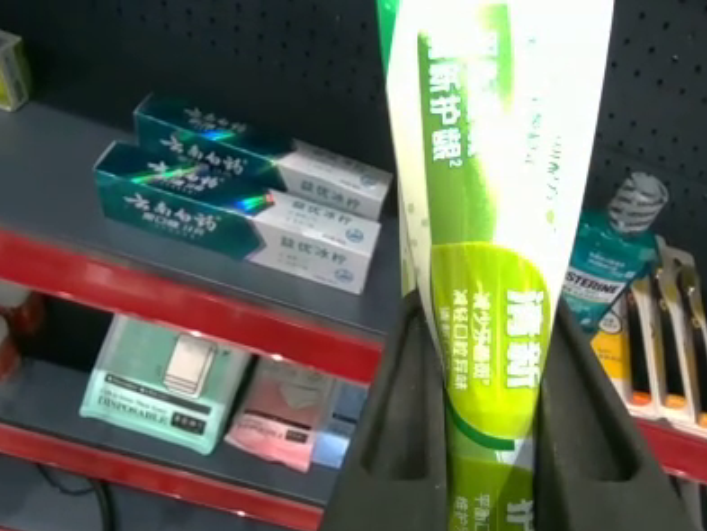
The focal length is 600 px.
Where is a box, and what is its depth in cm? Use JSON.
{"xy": [170, 197], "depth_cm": 45.0}
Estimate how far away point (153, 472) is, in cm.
79.8
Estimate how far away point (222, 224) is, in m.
0.46
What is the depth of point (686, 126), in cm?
62.3
